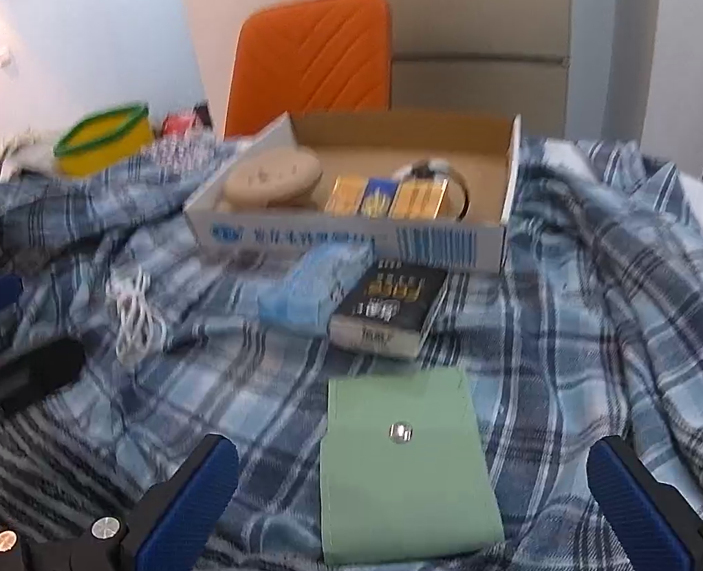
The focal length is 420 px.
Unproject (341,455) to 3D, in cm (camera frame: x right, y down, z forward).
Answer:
(-0.6, 7.2, 17.2)

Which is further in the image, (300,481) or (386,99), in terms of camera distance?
(386,99)

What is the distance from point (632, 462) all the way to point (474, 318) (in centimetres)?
14.1

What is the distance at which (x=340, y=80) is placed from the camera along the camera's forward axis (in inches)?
24.86

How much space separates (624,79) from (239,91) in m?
1.15

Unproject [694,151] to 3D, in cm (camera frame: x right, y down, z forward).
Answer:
(96.4, -41.9, 87.7)

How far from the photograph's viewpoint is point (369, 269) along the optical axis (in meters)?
0.24

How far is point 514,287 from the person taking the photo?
0.765 ft

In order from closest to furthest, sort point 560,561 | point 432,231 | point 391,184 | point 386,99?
1. point 560,561
2. point 432,231
3. point 391,184
4. point 386,99

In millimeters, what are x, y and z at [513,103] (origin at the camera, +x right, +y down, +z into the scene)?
(395, -472, 949)

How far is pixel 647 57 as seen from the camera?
81.9 centimetres

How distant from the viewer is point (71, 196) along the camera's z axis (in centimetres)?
33.5

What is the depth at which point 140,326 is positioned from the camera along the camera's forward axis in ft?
0.85

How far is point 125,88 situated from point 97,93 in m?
0.25

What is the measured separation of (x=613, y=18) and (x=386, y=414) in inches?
63.09

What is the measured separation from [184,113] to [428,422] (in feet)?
10.39

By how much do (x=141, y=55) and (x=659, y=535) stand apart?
11.578 feet

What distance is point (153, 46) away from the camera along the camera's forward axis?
103.28 inches

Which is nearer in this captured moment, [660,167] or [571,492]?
[571,492]

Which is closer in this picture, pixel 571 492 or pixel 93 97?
pixel 571 492

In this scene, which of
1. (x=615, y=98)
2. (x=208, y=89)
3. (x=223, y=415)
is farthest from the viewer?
(x=208, y=89)

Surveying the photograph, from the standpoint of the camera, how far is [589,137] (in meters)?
1.38

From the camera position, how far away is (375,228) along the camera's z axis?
0.853 ft
